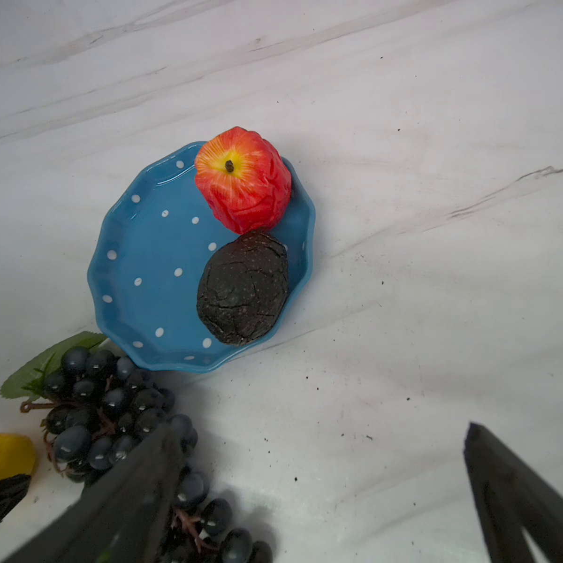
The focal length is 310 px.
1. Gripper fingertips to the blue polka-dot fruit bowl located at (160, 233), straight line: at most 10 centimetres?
No
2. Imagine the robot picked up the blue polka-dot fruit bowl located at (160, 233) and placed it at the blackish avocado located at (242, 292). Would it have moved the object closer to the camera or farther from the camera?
Closer
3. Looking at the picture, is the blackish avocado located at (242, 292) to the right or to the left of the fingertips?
Left
